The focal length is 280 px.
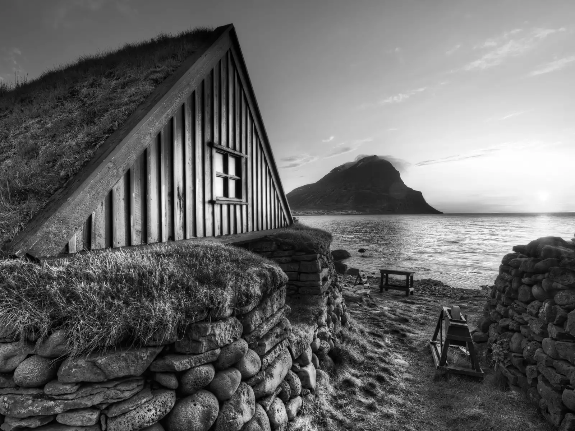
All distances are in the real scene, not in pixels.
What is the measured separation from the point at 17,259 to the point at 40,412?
1655mm

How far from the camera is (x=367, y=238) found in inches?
1878

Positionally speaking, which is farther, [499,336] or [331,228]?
[331,228]

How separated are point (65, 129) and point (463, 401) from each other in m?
9.13

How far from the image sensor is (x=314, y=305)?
664 centimetres

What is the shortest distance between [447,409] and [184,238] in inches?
221

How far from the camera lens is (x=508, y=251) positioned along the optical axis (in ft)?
115

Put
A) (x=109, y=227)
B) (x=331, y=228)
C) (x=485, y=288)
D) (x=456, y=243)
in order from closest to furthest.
(x=109, y=227), (x=485, y=288), (x=456, y=243), (x=331, y=228)

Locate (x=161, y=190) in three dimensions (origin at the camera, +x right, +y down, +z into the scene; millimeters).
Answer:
(-2287, -455, 5138)

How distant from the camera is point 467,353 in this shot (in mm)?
6645

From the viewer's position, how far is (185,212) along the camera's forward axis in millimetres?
5692

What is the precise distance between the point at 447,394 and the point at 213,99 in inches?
308

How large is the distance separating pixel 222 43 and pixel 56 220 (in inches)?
223

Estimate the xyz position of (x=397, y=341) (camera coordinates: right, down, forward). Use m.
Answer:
(2.90, 3.34, 7.48)

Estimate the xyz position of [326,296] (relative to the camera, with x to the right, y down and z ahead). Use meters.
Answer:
(1.02, 2.10, 7.36)

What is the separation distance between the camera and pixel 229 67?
24.5ft

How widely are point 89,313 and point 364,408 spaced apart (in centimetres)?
440

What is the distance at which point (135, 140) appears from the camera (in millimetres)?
4587

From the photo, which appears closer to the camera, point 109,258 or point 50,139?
point 109,258

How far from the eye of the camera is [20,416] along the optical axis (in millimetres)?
2314

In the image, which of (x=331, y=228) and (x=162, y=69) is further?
(x=331, y=228)

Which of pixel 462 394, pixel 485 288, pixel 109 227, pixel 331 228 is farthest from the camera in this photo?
pixel 331 228

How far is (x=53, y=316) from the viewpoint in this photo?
260cm
